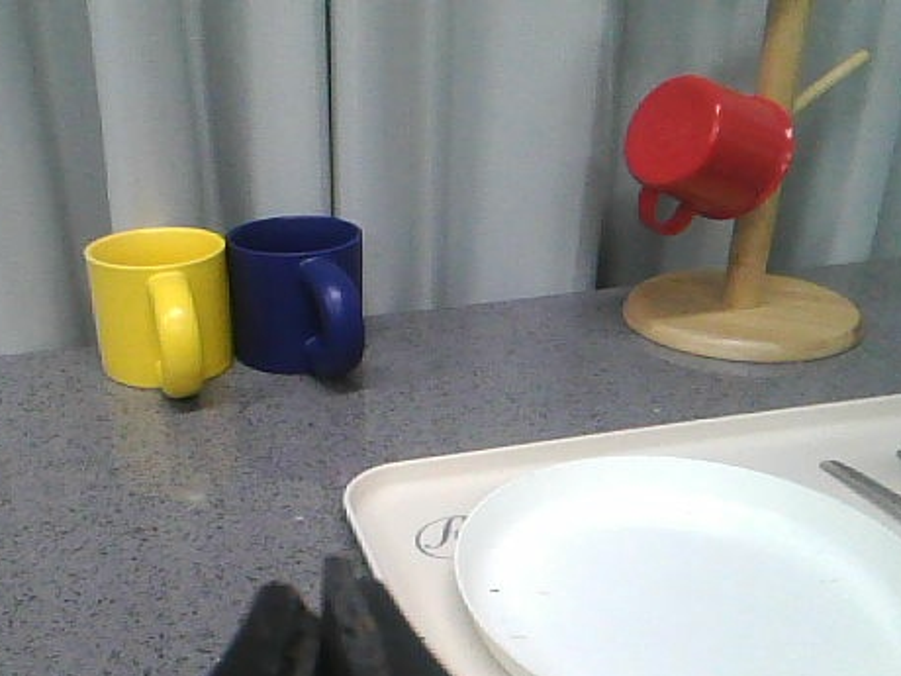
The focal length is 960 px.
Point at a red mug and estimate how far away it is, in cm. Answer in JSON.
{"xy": [710, 145], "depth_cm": 53.9}
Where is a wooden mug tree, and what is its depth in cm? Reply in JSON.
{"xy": [749, 314], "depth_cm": 64.7}
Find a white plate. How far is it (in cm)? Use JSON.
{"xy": [717, 616], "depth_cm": 38.6}
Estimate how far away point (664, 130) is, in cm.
56.3
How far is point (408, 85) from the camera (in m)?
0.647
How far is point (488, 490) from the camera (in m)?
0.480
